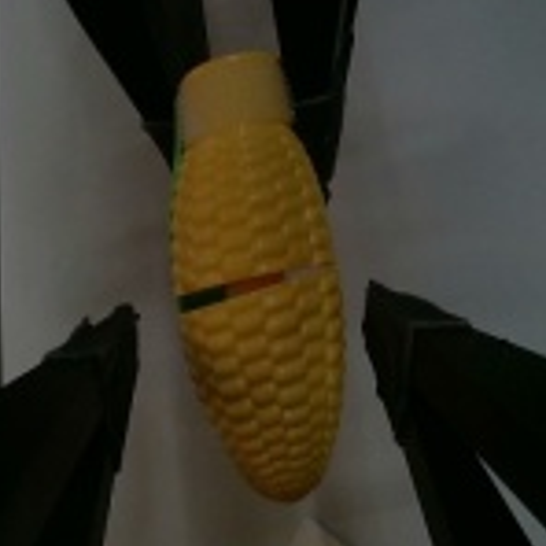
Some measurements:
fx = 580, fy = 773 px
Please report the distance between the lens and the corn seen at (263, 282). Roughly is fine. 123 mm.
Let me know the depth of the spot at pixel (79, 175). Roughly is fine. 284 mm.
Judging by depth only, is the spot at pixel (378, 503) nearer to the viewer than the spot at pixel (164, 304)? Write 1 for yes and 0 for no. 1
Tell which is farther away: the spot at pixel (510, 466) or the spot at pixel (389, 315). The spot at pixel (389, 315).
How far is the corn seen at (263, 282) away from the spot at pixel (182, 474)? Roughly is fine. 137 mm.
Is the spot at pixel (182, 474) in excess of 500 mm from the lens? Write 1 for yes and 0 for no. 0
